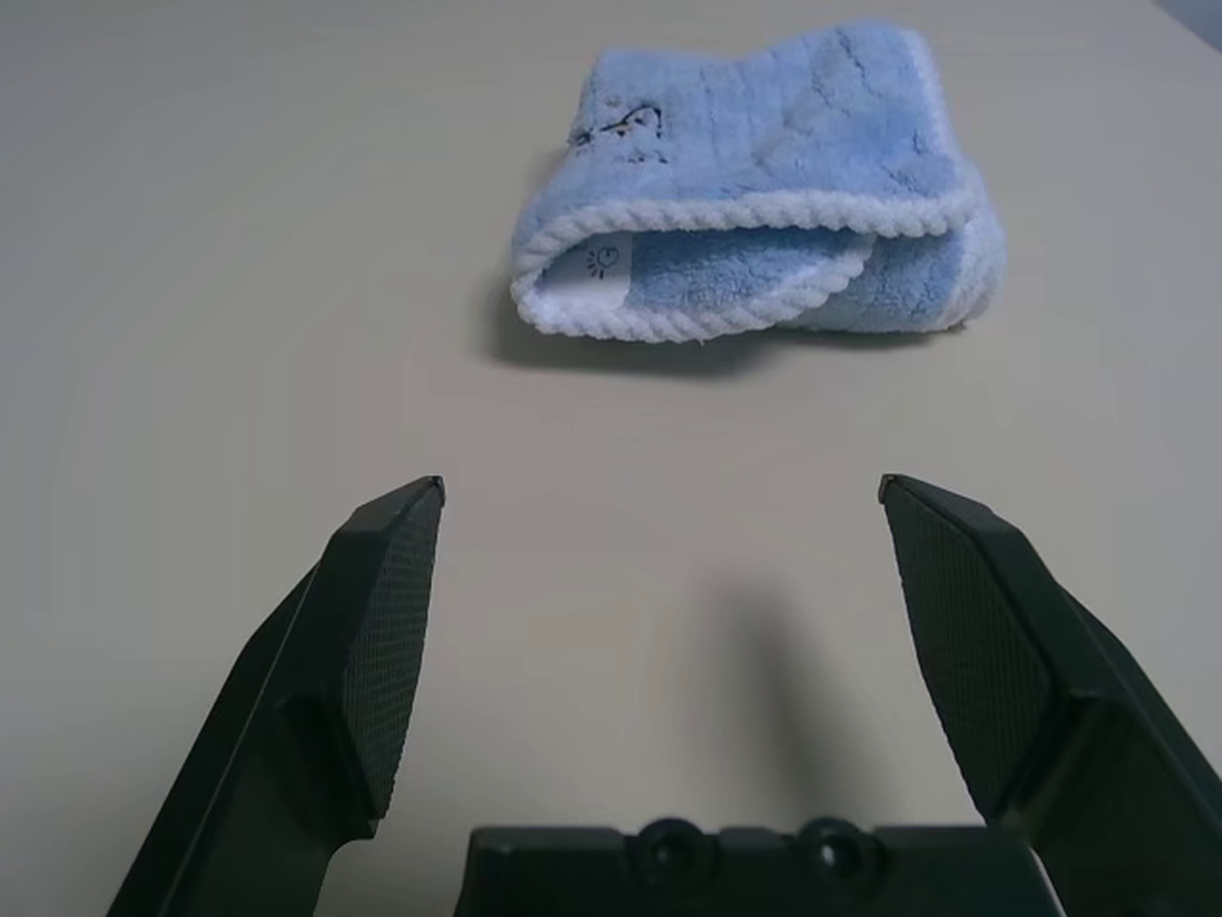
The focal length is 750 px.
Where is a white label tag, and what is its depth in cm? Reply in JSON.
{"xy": [592, 276], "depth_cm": 18.9}
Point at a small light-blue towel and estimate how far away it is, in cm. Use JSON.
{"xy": [791, 186], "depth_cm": 17.6}
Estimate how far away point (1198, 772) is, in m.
0.067
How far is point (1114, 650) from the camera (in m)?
0.080
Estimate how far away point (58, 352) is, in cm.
21.5
